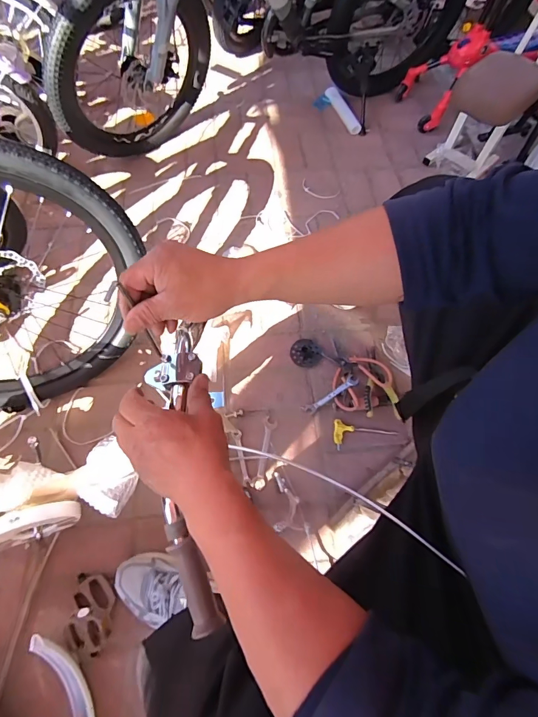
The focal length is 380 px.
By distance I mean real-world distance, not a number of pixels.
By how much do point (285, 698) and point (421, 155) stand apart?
1400 mm

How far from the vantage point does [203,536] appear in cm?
33.3

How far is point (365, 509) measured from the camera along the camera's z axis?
0.783 metres

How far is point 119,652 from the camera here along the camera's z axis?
2.318 feet

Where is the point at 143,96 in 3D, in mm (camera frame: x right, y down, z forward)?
(-372, -778, 1031)

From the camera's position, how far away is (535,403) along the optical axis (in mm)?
289

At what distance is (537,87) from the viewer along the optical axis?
977 millimetres

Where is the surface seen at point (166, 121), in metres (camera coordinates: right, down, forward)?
(-0.335, -0.779, 1.146)

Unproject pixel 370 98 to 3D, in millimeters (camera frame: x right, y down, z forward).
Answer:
(372, -969, 1319)

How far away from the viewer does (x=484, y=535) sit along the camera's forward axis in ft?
0.926

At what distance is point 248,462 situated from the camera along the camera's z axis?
831 millimetres

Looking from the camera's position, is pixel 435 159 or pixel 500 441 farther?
pixel 435 159

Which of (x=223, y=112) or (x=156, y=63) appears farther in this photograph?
(x=223, y=112)

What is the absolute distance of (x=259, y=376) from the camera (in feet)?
3.015

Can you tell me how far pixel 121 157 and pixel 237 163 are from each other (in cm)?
37.0

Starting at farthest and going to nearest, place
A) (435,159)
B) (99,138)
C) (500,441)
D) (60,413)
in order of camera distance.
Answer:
(435,159), (99,138), (60,413), (500,441)

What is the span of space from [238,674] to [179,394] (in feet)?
0.862

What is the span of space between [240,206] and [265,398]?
609 mm

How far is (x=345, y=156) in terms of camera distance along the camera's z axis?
1201mm

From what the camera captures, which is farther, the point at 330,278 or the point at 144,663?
the point at 144,663

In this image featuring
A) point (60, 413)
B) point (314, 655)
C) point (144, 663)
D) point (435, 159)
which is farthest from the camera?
point (435, 159)

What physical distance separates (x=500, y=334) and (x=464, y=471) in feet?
0.688

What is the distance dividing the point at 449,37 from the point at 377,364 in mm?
1395
